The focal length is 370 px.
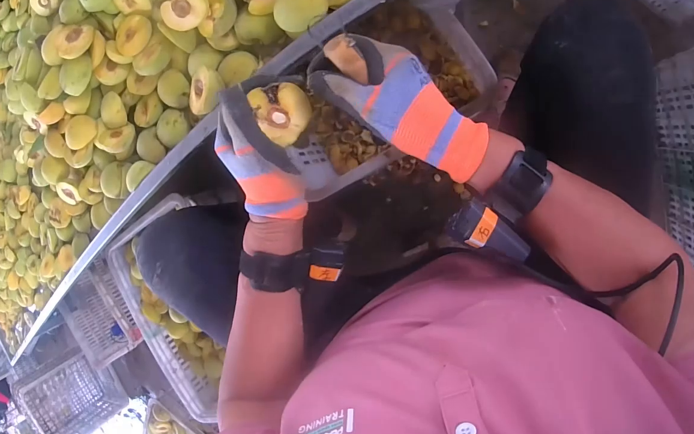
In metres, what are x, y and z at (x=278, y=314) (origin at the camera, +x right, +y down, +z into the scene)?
(-0.066, 0.094, 0.346)

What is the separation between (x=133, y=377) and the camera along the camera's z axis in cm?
142.1

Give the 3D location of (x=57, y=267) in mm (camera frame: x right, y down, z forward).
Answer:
(-651, 101, 637)

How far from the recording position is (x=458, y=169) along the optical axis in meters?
0.276

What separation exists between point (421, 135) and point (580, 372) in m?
0.195

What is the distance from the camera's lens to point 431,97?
0.268 metres

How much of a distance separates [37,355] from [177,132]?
2.664 m

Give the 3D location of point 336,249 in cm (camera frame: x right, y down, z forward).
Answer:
(-1.0, 3.0, 34.3)

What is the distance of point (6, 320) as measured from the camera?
0.989 meters

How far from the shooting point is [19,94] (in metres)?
0.418

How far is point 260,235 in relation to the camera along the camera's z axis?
33.3cm

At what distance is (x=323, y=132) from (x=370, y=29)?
0.750 feet

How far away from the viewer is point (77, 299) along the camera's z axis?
1.080 m

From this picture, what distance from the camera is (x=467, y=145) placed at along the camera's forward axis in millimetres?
267

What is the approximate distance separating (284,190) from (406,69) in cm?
14.3

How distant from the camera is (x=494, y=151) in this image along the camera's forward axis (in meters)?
0.264

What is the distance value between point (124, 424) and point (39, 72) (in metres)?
2.135
